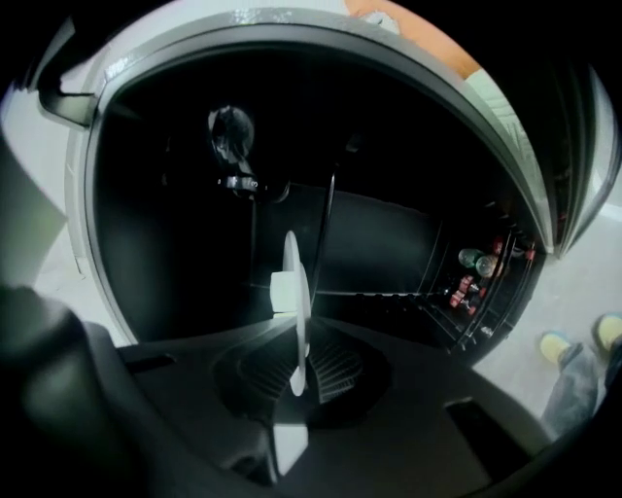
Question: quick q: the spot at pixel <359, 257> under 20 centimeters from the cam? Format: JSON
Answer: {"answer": false}

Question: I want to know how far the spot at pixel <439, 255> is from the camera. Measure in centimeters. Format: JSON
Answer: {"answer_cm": 36.8}

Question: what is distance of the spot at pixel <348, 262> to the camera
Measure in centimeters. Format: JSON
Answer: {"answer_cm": 37.5}

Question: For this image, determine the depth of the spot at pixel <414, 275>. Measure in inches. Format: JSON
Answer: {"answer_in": 15.5}

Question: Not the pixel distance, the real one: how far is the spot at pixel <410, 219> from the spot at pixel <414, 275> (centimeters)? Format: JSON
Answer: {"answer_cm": 18.2}

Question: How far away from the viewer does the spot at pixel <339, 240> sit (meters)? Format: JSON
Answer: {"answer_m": 0.355}

